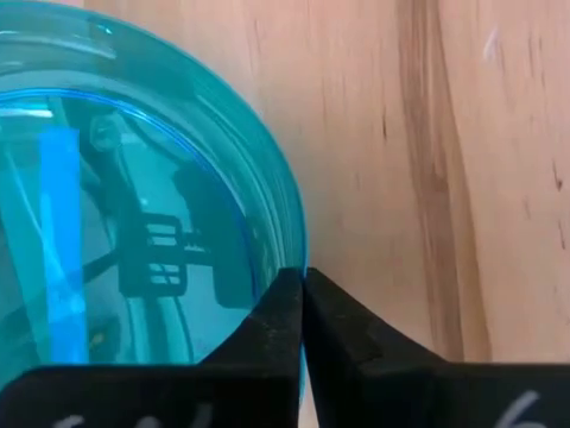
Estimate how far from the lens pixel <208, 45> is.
10.4 cm.

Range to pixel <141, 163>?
11.6 cm.

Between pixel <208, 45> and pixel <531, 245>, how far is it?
10.2 cm.

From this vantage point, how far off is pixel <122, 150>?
11.6 cm.

